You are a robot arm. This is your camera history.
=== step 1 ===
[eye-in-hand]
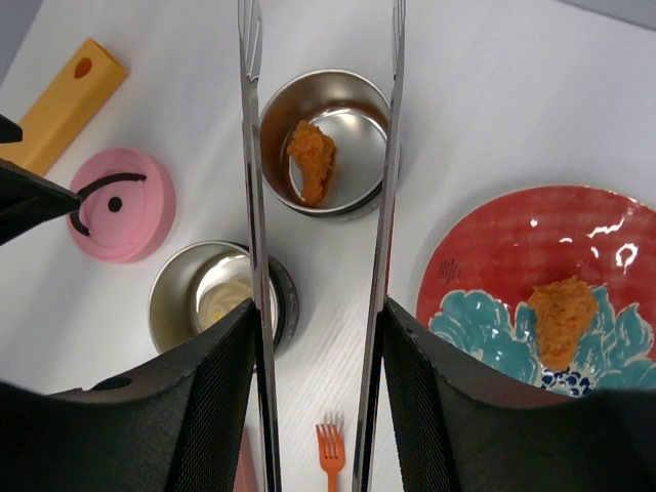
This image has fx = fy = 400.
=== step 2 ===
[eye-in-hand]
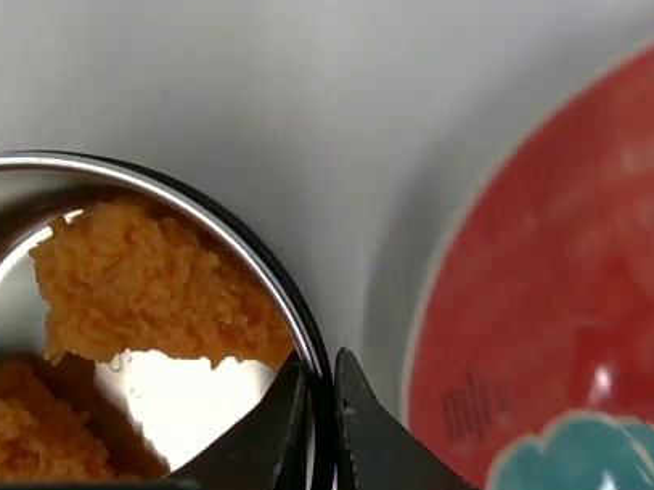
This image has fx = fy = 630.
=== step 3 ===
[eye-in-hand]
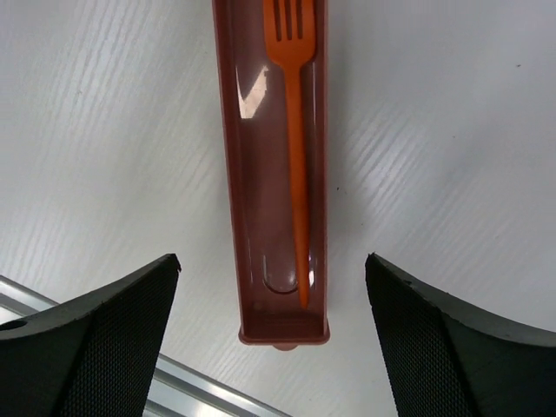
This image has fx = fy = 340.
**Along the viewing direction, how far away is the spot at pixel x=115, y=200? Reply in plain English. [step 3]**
Relative to the camera, the spot at pixel x=115, y=200 sits at a depth of 187 mm.

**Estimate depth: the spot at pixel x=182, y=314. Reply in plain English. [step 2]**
The z-distance from the camera to the spot at pixel x=182, y=314 is 152 mm.

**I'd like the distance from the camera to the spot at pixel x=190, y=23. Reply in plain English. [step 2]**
From the lens, the spot at pixel x=190, y=23 is about 189 mm away.

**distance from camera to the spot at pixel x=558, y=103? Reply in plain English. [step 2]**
The depth of the spot at pixel x=558, y=103 is 172 mm.

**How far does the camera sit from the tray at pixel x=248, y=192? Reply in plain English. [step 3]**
From the lens, the tray at pixel x=248, y=192 is about 179 mm away.

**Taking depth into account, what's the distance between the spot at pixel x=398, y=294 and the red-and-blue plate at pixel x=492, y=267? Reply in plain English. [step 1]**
Going straight from the spot at pixel x=398, y=294 to the red-and-blue plate at pixel x=492, y=267 covers 82 mm.

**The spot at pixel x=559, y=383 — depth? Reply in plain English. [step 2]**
The spot at pixel x=559, y=383 has a depth from the camera of 167 mm.

